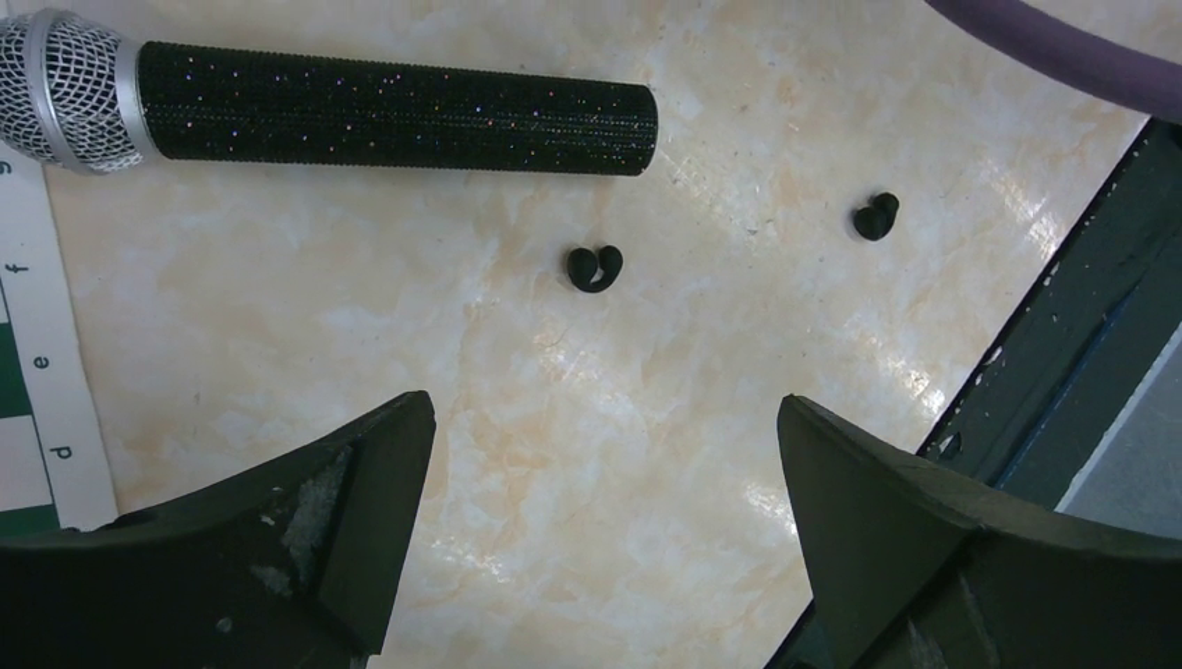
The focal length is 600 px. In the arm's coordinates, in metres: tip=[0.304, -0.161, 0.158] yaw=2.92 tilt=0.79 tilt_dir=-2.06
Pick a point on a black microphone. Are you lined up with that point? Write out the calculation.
Black microphone: pixel (112, 101)
Going straight down, the gripper lands at: (523, 341)
Error right in the picture ≈ -0.139 m
Error up in the picture ≈ 0.088 m
Picture right, in the arm's axes = (cos(yaw), sin(yaw)) = (cos(2.92), sin(2.92)) = (-0.976, 0.220)
Picture up, in the arm's axes = (-sin(yaw), cos(yaw)) = (-0.220, -0.976)
Move = error right × picture right + error up × picture up = -0.139 × (-0.976, 0.220) + 0.088 × (-0.220, -0.976) = (0.116, -0.116) m
Goal = tip + move = (0.304, -0.161) + (0.116, -0.116) = (0.420, -0.277) m
Distance to move = √(0.116² + (-0.116)²) = 0.164 m
Lined up (within 0.02 m)? 0.164 ≥ 0.02, so no
